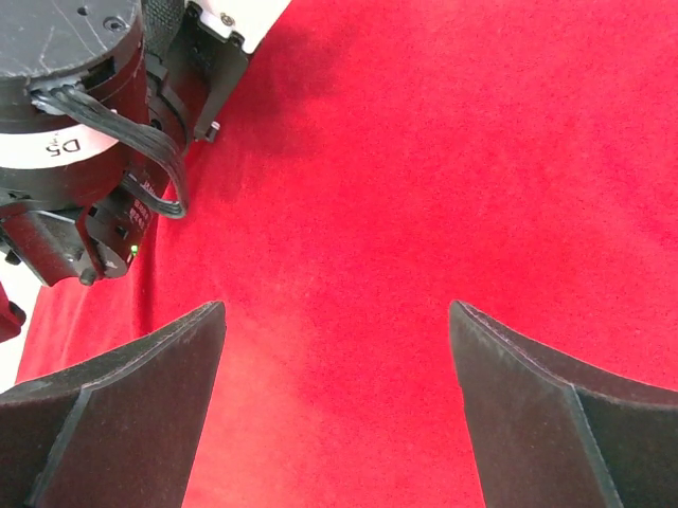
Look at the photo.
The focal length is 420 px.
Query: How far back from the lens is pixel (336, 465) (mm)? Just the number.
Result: 257
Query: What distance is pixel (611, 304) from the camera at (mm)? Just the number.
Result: 196
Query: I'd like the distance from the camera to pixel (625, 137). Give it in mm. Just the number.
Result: 191
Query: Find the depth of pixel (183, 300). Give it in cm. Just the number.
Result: 29.8
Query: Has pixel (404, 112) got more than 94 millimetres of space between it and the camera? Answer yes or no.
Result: yes
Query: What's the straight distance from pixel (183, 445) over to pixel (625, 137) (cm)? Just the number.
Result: 22.0
